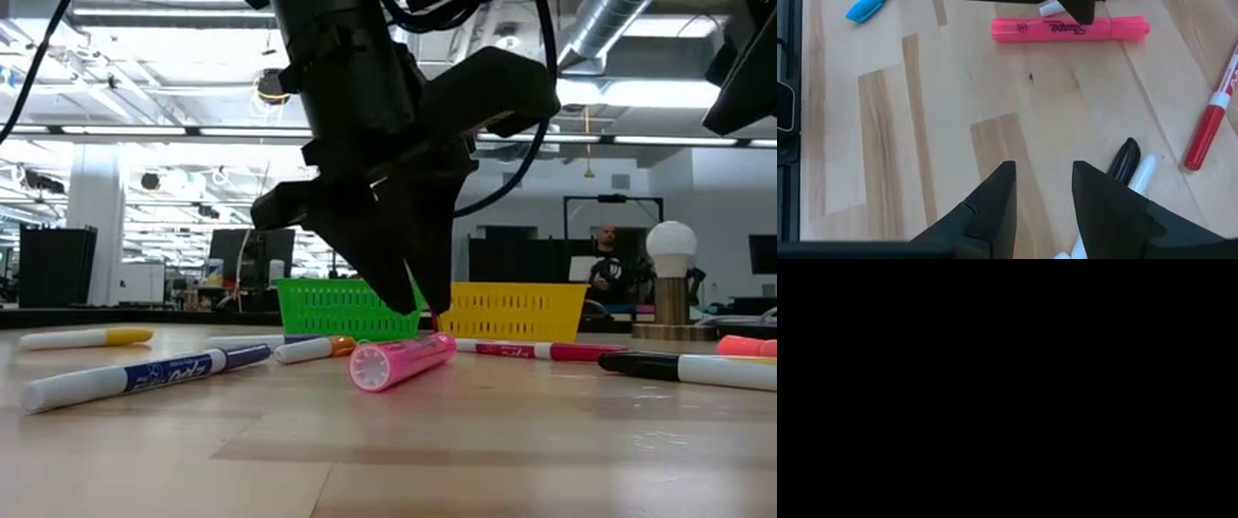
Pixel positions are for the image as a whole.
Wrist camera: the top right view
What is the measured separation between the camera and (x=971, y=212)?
0.231 feet

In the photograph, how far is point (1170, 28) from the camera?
24.7 centimetres

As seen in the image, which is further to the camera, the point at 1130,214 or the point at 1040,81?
the point at 1040,81

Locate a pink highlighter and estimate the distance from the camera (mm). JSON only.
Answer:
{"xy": [1071, 28], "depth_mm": 243}

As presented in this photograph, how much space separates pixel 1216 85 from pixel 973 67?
7.26 inches

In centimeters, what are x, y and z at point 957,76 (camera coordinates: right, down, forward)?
(-4.1, -4.4, 26.4)

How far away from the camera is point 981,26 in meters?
0.276

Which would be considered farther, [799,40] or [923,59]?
[799,40]

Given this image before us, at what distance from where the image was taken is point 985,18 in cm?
27.8

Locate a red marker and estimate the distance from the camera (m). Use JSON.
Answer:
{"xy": [1219, 100], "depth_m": 0.213}

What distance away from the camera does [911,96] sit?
0.265m

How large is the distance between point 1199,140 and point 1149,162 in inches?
1.46

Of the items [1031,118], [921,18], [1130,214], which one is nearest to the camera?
[1130,214]

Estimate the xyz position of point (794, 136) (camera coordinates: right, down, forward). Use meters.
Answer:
(-0.175, 0.005, 0.264)

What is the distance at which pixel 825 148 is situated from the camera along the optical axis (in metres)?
0.263

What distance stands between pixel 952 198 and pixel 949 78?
97 millimetres

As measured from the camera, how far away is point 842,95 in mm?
277

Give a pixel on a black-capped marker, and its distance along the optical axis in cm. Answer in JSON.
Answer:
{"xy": [1123, 159], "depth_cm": 21.2}

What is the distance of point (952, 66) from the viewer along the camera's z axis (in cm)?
26.8

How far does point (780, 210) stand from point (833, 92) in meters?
0.102
